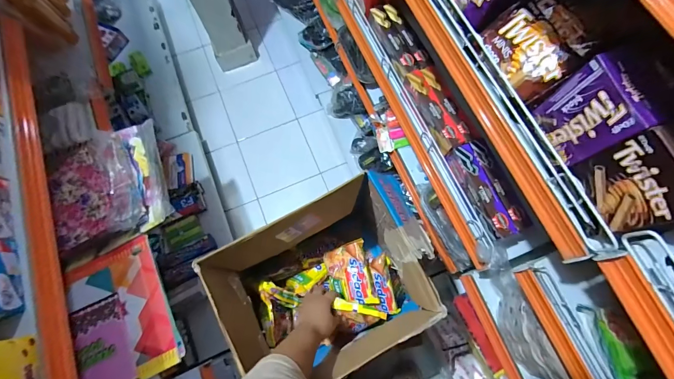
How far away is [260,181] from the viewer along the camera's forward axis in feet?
4.47

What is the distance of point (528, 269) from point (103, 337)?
0.89 meters

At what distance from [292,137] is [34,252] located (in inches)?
40.35

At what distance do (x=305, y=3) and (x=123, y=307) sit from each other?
1.37 meters

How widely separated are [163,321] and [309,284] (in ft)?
1.09

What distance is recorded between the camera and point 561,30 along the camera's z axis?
41.0 cm

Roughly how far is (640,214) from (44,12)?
4.906ft

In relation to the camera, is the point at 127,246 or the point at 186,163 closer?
the point at 127,246

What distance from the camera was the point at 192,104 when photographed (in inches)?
57.75

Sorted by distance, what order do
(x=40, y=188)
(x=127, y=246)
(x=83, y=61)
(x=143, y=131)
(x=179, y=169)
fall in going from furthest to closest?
1. (x=179, y=169)
2. (x=83, y=61)
3. (x=143, y=131)
4. (x=127, y=246)
5. (x=40, y=188)

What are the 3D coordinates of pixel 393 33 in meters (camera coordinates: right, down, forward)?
(0.142, -0.391, 0.760)

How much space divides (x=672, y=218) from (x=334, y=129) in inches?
45.05

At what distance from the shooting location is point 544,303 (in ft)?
1.71

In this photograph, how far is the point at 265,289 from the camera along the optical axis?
2.196 feet

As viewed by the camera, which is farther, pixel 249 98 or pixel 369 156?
pixel 249 98

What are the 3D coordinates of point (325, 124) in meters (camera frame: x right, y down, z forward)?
(-0.050, -0.289, 1.353)

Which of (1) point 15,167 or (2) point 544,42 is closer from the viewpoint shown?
(2) point 544,42

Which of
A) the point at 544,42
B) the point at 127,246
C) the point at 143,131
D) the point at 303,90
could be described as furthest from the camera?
the point at 303,90

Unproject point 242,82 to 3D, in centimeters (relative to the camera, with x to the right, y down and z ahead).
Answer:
(-46.8, -53.1, 150.5)

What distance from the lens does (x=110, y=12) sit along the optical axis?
147.6cm

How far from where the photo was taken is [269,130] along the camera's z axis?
4.735 feet

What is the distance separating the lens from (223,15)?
127.2 cm

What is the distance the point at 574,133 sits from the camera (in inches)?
14.14
